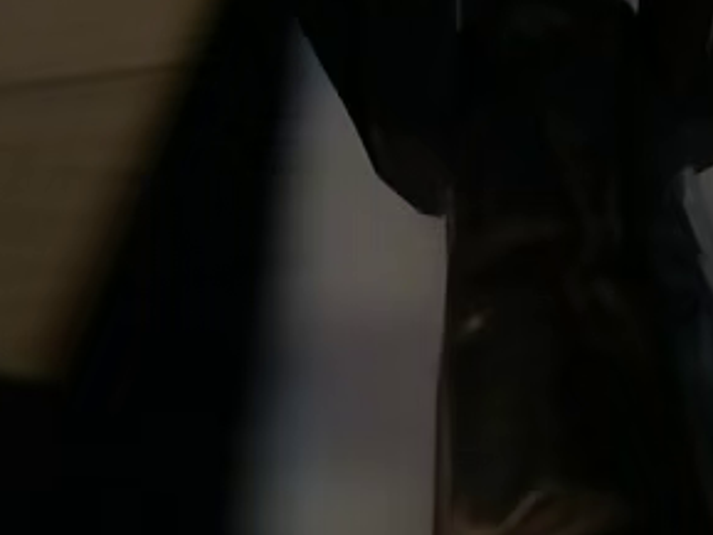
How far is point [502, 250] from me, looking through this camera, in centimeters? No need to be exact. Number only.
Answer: 7
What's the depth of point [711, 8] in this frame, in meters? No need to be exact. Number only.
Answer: 0.07
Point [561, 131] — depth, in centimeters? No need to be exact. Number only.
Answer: 8
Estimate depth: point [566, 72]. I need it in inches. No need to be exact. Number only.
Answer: 3
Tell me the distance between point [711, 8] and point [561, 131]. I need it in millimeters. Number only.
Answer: 14
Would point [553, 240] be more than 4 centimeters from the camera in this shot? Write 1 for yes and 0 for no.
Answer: 1
